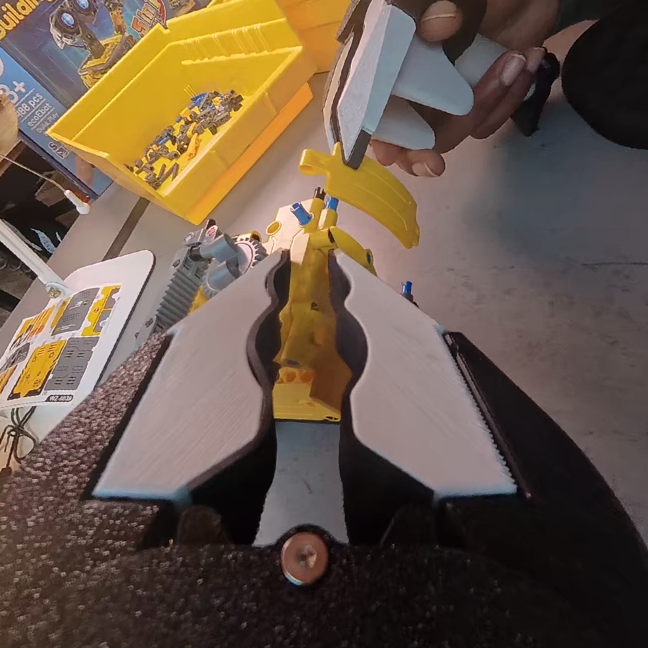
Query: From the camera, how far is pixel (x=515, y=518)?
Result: 0.063 m.
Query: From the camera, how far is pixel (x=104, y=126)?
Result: 0.527 m.
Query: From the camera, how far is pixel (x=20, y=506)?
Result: 0.062 m.
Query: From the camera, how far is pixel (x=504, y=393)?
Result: 0.083 m.
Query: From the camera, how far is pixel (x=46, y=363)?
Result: 0.376 m.
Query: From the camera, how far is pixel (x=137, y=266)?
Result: 0.412 m.
